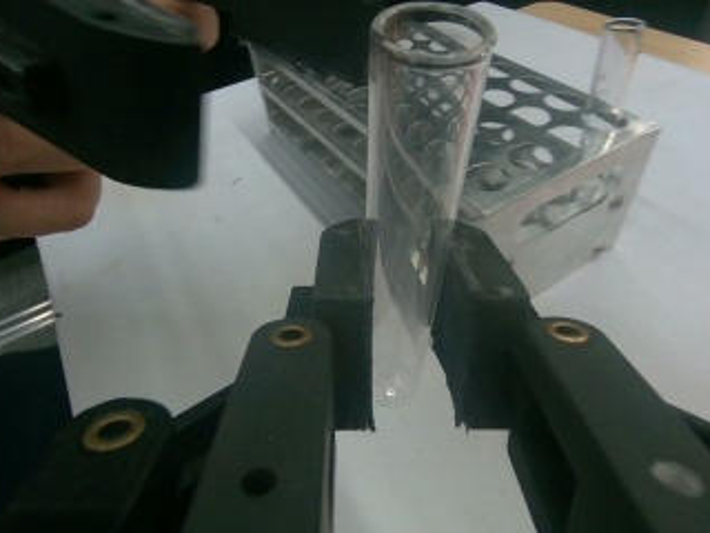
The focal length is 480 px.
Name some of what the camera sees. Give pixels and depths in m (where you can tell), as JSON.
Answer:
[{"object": "metal rack", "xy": [540, 143], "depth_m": 0.205}, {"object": "clear glass test tube", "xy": [418, 156]}]

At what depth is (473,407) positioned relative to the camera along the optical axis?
0.272 ft

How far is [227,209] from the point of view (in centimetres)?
31.7

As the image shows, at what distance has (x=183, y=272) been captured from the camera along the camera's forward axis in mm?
279

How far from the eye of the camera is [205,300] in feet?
0.86

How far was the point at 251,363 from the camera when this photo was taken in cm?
6.7

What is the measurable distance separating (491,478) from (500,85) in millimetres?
186

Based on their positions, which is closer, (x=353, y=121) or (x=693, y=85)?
(x=353, y=121)

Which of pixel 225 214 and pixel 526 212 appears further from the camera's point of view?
pixel 225 214

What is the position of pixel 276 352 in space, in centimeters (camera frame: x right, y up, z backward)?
(-1.1, -1.2, -6.9)

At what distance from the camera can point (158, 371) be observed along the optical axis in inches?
9.15

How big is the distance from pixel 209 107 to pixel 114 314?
0.23 m

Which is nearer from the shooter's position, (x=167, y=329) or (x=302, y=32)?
(x=302, y=32)

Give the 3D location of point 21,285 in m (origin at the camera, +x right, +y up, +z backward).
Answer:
(-0.831, -0.047, -1.212)

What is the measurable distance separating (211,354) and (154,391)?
30 mm

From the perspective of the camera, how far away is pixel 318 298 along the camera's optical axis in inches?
3.08

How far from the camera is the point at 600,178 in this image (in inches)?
8.19
